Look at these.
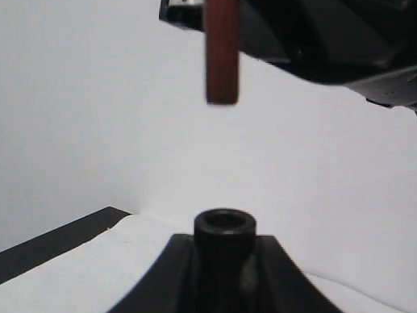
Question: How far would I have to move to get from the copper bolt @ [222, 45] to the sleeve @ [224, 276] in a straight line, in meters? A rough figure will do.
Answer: Best guess: 0.06 m.

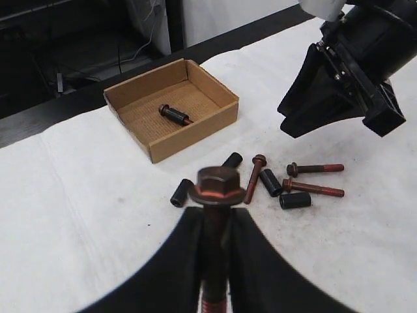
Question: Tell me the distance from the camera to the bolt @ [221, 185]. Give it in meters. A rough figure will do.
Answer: Roughly 0.11 m from the viewpoint.

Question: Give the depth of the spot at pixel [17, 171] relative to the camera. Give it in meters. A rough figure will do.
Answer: 0.45 m from the camera.

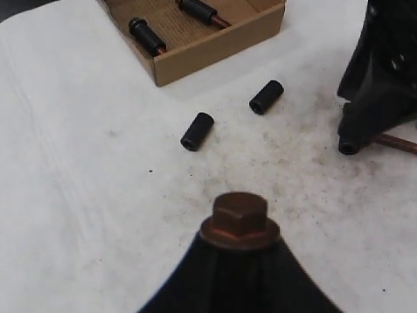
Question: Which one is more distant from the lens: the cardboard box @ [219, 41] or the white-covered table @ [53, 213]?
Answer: the cardboard box

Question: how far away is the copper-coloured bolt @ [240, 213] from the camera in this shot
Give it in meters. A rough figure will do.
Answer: Its depth is about 0.10 m.

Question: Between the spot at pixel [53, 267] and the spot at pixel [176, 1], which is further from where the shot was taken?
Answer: The spot at pixel [176, 1] is farther.

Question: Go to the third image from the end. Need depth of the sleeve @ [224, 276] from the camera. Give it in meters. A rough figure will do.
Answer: Close to 0.10 m.

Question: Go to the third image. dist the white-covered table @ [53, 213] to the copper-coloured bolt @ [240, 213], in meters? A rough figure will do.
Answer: approx 0.29 m

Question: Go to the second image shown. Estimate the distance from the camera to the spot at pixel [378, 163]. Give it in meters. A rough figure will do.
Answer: Its depth is about 0.44 m.

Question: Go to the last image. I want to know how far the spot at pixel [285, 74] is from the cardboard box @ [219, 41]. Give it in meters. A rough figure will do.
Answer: 0.08 m or so.

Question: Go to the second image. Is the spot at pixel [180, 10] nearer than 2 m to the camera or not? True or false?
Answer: true

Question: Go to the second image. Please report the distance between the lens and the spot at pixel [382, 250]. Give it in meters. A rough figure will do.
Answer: Maybe 0.35 m.

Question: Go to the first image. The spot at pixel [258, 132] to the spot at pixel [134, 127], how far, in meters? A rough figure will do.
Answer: About 0.26 m, straight-line.

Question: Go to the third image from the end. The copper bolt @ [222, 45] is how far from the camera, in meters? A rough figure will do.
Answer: The depth is 0.10 m.

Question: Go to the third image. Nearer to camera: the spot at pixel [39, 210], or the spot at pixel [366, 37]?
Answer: the spot at pixel [366, 37]

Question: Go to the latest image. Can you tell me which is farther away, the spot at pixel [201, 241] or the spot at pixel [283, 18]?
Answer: Probably the spot at pixel [283, 18].

